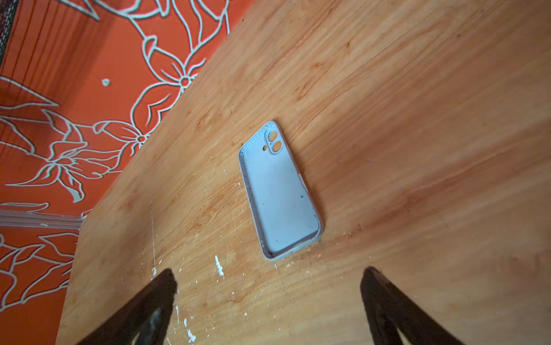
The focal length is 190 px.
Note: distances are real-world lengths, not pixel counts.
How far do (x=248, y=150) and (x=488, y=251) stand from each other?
0.793ft

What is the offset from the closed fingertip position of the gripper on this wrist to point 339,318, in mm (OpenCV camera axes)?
(59, 66, 64)

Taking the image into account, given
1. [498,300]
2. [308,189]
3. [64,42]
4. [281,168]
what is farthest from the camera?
[64,42]

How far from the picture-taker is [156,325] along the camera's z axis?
0.08 m

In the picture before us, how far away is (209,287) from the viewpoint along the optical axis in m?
0.26

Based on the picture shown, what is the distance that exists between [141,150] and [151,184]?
163 mm

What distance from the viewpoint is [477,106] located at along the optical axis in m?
0.14

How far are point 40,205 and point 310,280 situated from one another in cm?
97.1

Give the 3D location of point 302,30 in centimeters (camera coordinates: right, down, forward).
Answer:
(4.9, -18.6, 28.2)

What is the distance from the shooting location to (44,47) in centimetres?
38.3

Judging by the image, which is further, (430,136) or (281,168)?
(281,168)

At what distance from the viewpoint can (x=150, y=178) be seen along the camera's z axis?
1.549 feet

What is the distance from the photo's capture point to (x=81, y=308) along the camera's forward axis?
512mm

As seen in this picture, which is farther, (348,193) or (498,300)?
(348,193)

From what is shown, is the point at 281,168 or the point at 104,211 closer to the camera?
the point at 281,168

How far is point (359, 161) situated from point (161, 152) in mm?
454

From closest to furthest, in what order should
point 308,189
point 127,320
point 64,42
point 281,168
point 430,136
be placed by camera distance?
point 127,320, point 430,136, point 308,189, point 281,168, point 64,42

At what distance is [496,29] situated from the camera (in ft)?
0.49

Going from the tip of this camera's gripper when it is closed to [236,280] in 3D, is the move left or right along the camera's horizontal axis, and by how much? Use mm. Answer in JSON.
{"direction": "left", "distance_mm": 39}

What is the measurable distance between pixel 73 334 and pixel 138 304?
723 millimetres

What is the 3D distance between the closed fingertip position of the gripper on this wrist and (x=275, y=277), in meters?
0.12

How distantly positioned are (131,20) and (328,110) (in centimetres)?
44.4

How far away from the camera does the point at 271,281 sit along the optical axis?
0.20 m

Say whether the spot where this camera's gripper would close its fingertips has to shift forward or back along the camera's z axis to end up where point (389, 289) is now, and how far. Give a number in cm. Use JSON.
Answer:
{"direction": "back", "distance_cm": 1.9}

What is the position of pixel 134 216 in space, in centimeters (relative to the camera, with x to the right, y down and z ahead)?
(-32.8, 11.4, 47.0)

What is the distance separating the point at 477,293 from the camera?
119 millimetres

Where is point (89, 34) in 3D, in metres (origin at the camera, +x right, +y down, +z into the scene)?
(-0.361, -0.249, 0.388)
